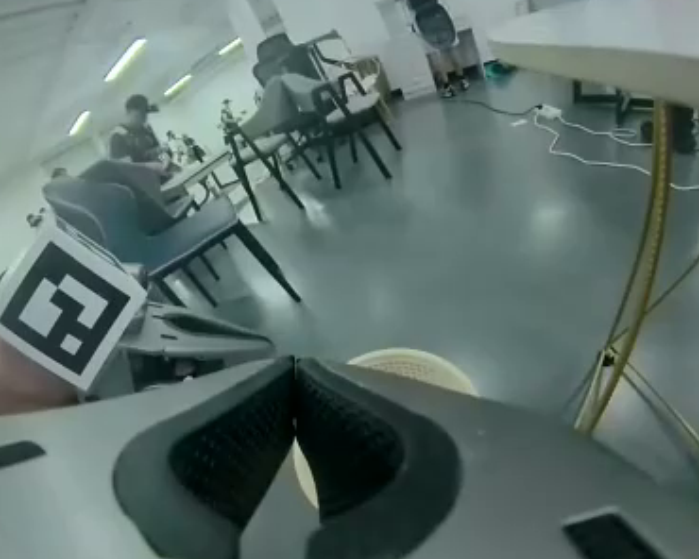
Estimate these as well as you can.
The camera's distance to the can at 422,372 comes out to fifty centimetres.
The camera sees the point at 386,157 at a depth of one hundred ninety-four centimetres.
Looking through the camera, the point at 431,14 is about two hundred six centimetres away.
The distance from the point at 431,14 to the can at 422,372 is three hundred twenty-one centimetres.
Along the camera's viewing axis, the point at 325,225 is one hundred fifty-one centimetres out.
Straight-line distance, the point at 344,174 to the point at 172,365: one hundred ninety-seven centimetres.
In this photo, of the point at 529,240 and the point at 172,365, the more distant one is the point at 529,240.
